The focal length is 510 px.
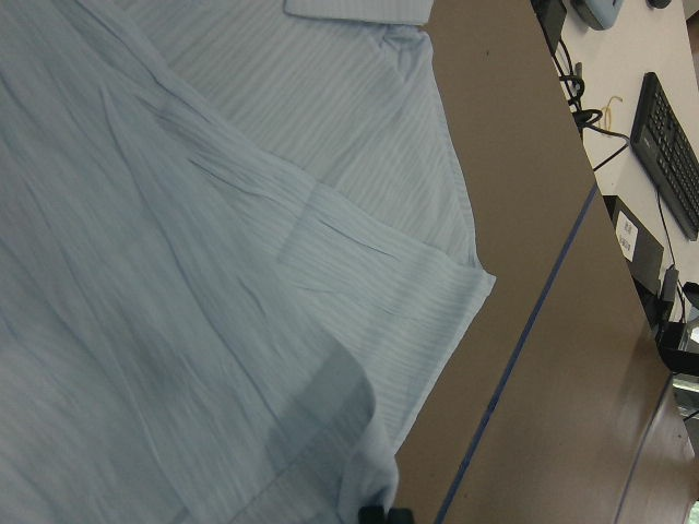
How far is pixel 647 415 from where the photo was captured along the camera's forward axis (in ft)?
2.386

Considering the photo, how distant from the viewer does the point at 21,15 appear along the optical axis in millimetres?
180

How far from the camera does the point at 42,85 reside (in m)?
0.186

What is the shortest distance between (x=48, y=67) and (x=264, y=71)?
98 millimetres

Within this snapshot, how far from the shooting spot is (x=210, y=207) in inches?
9.13

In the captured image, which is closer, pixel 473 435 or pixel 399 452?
pixel 399 452

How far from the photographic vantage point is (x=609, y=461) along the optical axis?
63.8cm

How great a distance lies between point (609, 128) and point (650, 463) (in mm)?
519

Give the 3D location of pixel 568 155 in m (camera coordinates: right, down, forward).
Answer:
(0.211, -0.106, 0.490)

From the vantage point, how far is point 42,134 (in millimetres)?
187

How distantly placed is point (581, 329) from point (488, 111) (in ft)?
0.915

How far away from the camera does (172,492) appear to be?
9.02 inches

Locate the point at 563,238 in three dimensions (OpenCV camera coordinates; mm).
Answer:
(208, -26, 496)

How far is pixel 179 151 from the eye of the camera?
226mm

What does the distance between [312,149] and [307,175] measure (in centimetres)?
1.5

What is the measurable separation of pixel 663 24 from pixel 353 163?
36.97 inches

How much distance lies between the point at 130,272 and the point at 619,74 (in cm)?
85.6

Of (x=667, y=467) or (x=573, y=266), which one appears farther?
(x=667, y=467)

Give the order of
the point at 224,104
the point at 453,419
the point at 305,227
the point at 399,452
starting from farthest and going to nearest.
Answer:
the point at 453,419
the point at 399,452
the point at 305,227
the point at 224,104

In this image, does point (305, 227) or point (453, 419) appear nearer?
point (305, 227)

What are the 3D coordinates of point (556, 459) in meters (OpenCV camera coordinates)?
(0.215, 0.202, 0.528)

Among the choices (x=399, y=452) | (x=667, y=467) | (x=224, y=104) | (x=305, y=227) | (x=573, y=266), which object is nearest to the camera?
(x=224, y=104)

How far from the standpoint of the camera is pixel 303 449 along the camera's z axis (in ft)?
0.805
